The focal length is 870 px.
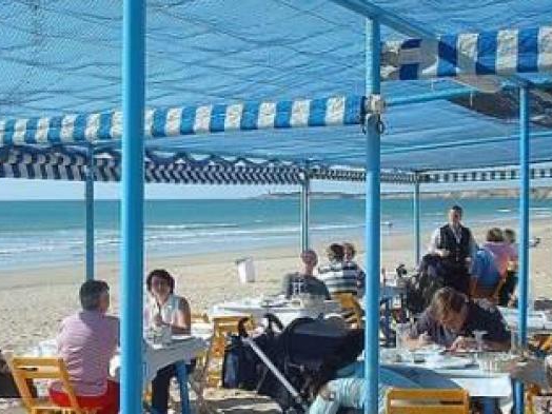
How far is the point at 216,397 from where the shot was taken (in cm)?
636

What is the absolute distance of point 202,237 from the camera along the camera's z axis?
3694 centimetres

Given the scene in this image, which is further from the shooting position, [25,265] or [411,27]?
[25,265]

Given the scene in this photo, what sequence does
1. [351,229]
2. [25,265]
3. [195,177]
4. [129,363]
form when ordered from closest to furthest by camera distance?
[129,363] → [195,177] → [25,265] → [351,229]

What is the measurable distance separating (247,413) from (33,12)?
3.22 m

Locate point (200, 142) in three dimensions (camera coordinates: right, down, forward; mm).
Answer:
(-759, -648, 8759)

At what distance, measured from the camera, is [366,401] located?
12.5ft

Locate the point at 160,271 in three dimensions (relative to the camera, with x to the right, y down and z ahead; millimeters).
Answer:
(-740, 412, 5576)

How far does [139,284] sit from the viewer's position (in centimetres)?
227

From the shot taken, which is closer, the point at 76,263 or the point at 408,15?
the point at 408,15

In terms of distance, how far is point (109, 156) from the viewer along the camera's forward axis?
26.9 ft

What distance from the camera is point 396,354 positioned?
4.49m

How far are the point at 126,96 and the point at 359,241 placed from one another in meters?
29.8

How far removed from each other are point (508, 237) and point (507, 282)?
102cm

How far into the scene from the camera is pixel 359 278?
8398 mm

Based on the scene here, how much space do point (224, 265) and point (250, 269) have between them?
463 cm

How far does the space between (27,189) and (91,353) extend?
18.1 feet

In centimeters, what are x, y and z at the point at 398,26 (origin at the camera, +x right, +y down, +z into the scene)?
(60, -88, 423)

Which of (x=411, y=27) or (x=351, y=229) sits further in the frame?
(x=351, y=229)

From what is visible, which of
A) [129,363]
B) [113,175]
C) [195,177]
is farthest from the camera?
[195,177]

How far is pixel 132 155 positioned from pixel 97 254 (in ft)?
82.7

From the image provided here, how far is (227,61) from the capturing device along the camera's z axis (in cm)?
490

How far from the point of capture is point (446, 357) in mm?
4316
